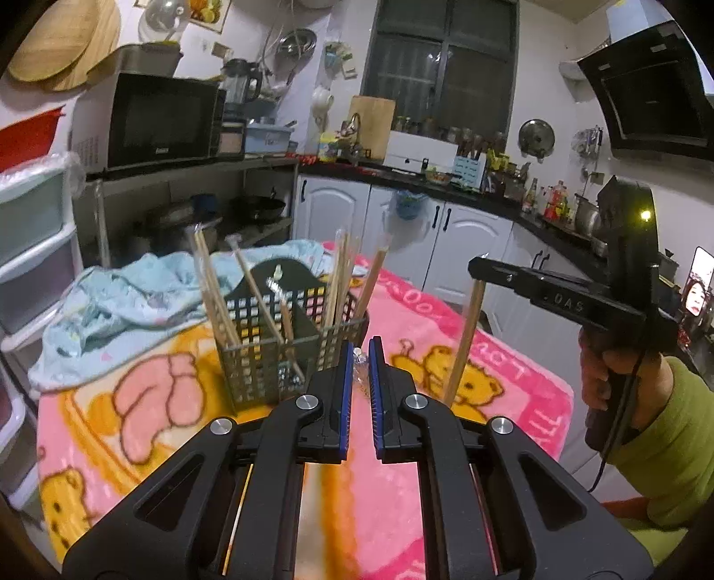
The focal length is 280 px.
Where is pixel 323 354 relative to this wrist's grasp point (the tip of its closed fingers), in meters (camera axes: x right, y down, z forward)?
(-0.039, 0.047, 0.187)

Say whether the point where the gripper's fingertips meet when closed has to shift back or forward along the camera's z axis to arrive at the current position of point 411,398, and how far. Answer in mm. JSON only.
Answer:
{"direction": "back", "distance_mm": 51}

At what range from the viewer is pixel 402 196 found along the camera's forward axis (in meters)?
1.303

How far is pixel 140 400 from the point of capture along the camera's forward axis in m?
0.248

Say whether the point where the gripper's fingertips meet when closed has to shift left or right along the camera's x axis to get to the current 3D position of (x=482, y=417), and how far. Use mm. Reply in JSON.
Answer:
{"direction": "right", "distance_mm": 181}

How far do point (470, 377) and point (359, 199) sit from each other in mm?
1239

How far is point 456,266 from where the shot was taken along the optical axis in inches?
59.67

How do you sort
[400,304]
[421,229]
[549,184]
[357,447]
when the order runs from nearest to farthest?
1. [357,447]
2. [400,304]
3. [421,229]
4. [549,184]

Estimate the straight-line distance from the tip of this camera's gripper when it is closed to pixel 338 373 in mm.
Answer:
33

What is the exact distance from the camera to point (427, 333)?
0.499m

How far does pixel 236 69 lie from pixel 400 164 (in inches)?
52.86

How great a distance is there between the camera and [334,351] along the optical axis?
0.326 m

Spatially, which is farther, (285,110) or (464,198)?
(285,110)

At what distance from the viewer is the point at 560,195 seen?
51.37 inches

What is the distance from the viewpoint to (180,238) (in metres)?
0.813

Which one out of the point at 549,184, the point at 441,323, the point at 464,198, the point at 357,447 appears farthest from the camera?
the point at 549,184

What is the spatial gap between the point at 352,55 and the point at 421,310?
2.013 m

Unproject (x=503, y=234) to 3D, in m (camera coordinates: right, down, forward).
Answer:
(0.823, -0.285, 1.367)

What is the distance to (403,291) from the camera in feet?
2.053

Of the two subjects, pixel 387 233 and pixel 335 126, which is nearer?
pixel 387 233

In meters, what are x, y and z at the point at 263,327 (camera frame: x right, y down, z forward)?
(-0.112, 0.051, 0.320)

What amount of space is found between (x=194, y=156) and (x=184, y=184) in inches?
19.52

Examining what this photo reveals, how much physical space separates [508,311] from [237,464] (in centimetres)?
144.9

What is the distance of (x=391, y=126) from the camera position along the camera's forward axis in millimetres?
1732

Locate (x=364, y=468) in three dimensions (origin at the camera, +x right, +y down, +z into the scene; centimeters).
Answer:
(0.9, 20.0, 25.2)

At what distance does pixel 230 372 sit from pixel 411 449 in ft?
0.794
